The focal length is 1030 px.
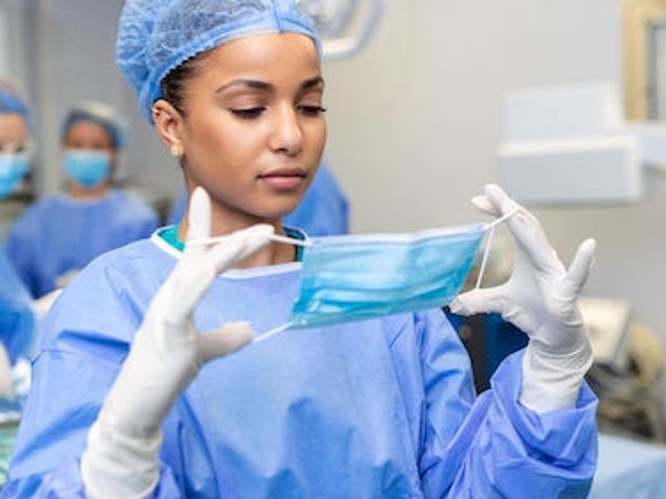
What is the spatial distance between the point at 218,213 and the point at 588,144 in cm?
179

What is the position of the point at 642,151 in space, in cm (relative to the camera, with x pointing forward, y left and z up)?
(263, -77, 25)

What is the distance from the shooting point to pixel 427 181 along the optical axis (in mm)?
3668

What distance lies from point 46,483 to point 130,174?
3776mm

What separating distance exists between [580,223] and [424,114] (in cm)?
76

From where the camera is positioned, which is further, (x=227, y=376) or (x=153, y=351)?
(x=227, y=376)

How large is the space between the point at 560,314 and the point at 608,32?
2538mm

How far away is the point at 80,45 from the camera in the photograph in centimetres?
480

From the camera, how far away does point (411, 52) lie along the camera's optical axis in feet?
12.6

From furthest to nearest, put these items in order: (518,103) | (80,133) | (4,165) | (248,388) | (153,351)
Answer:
(80,133) → (518,103) → (4,165) → (248,388) → (153,351)

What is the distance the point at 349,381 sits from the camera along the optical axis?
1028 mm

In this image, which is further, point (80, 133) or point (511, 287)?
point (80, 133)

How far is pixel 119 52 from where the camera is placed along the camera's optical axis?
1.09m

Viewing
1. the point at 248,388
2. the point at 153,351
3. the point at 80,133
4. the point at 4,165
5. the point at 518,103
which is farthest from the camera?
the point at 80,133

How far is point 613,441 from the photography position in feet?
6.79

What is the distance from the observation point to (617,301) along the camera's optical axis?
3125 millimetres

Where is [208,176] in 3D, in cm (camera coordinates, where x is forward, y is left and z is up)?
(99, 12, 7)

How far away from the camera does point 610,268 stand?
3335 millimetres

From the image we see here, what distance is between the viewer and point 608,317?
2785 millimetres

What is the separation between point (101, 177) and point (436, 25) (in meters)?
1.34

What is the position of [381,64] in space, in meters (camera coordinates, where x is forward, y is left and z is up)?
(3.87, -0.18, 0.69)

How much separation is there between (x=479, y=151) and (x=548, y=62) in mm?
388

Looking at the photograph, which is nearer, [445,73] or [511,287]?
[511,287]
